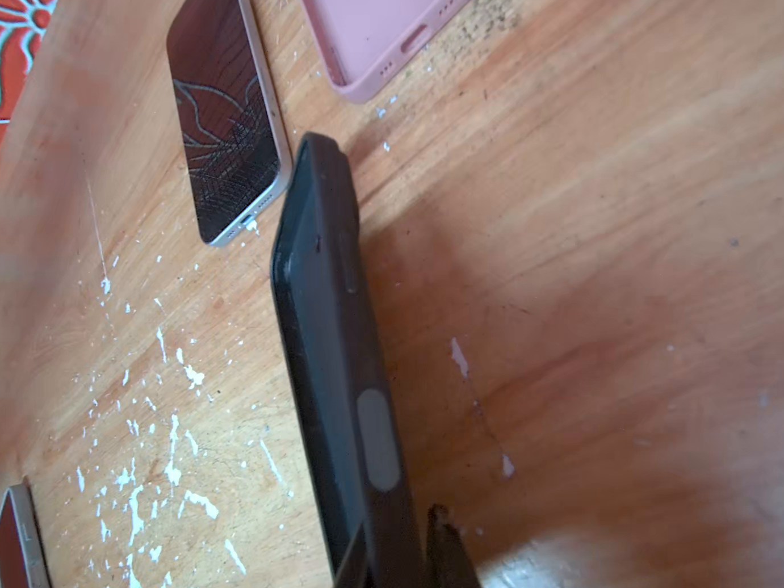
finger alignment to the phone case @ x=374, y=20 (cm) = left: 1.0; up: 11.5
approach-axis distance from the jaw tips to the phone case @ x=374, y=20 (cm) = 12.1
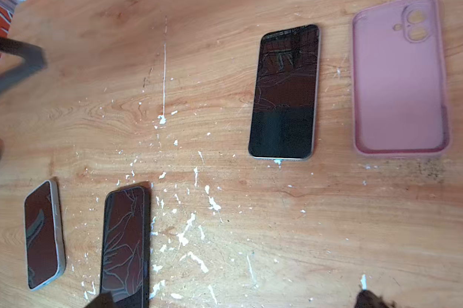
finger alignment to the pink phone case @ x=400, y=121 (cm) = right: 15.4; up: 1.6
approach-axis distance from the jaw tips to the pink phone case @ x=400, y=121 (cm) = 15.6
